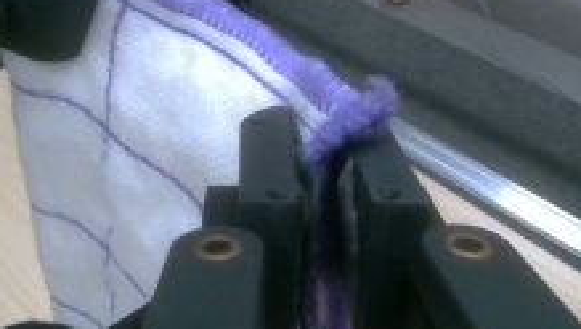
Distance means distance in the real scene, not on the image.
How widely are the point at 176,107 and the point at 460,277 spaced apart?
74 millimetres

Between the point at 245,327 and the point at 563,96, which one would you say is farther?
the point at 563,96

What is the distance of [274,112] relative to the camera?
96mm

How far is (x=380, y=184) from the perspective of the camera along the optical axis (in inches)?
3.08

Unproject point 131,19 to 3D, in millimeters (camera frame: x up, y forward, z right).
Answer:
(32, 125, -36)

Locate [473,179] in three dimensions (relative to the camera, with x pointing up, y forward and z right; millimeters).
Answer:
(-30, 1346, 413)

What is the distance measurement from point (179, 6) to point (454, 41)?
1.708m

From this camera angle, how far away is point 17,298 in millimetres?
413

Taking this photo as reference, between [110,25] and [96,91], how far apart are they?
1.8 cm

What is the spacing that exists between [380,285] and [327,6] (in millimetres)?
1816

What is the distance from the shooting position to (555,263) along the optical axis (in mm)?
454

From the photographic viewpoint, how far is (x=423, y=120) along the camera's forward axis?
4.857ft

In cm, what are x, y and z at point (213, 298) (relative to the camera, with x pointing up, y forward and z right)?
(-1.4, 6.1, -0.8)

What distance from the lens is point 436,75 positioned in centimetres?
159.7

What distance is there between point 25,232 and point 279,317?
16.81 inches

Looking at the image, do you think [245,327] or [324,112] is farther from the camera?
[324,112]

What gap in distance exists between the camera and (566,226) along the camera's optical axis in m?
1.265

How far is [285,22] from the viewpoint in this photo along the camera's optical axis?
1761 millimetres

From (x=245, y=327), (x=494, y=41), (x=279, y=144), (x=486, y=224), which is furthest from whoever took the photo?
(x=494, y=41)

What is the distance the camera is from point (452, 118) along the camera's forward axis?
148.8 cm

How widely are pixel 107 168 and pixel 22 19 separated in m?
0.044

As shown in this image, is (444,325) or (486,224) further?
(486,224)

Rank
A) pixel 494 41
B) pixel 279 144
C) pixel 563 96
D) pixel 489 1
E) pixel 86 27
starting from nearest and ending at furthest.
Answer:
pixel 279 144
pixel 86 27
pixel 563 96
pixel 494 41
pixel 489 1
